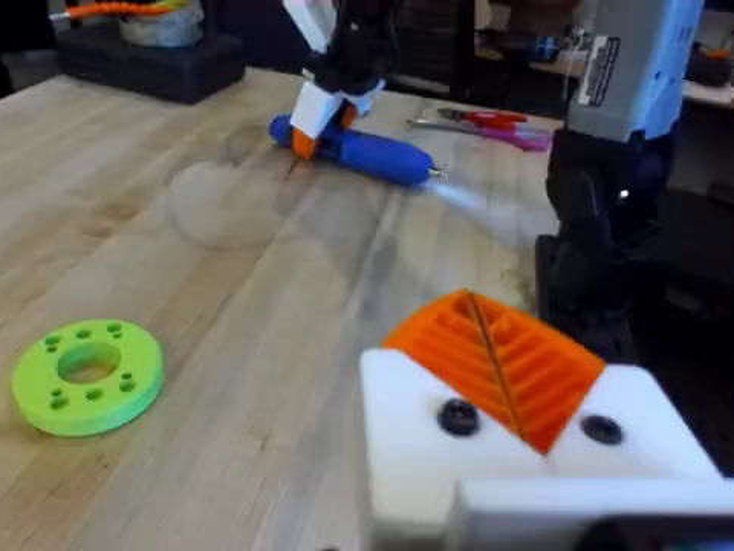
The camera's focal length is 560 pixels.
**Question:** What's the z-distance of the dark screw at (459,414) from the camera in mm? Roughly is fine.
**Answer:** 117

